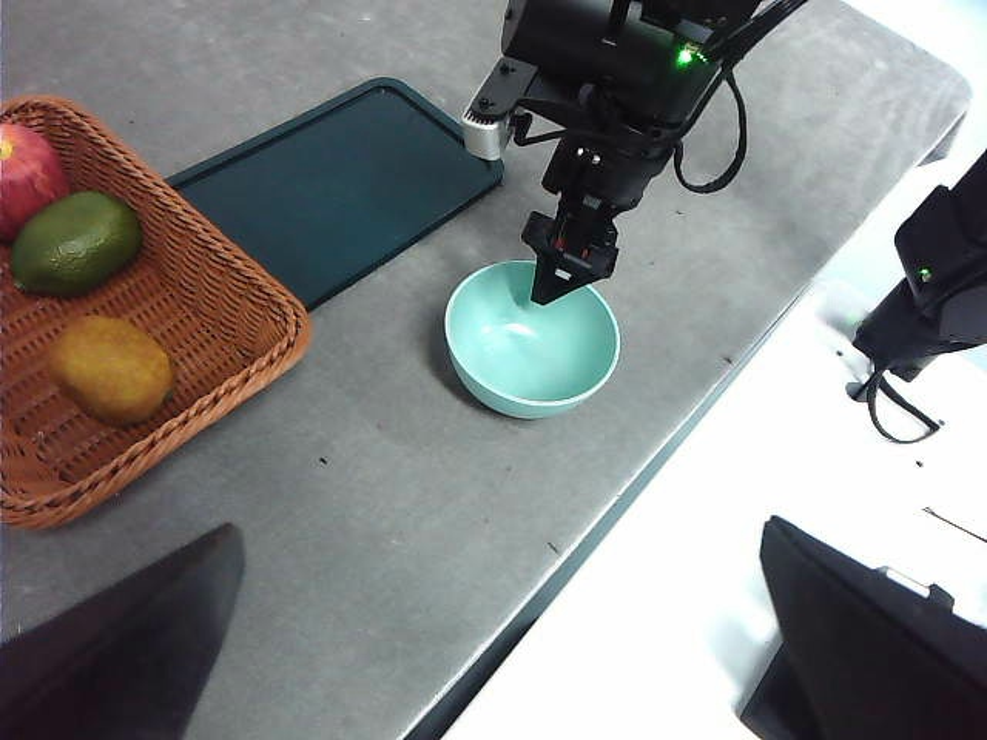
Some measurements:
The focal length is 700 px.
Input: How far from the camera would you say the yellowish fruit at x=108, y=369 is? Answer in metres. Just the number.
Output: 0.401
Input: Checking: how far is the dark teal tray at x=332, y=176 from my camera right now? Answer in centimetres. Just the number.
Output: 58.1
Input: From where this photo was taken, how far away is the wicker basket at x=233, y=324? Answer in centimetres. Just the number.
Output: 46.2
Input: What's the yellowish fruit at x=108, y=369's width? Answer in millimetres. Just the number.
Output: 69
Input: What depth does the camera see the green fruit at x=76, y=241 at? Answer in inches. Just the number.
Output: 17.4
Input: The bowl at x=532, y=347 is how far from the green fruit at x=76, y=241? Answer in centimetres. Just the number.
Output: 30.6
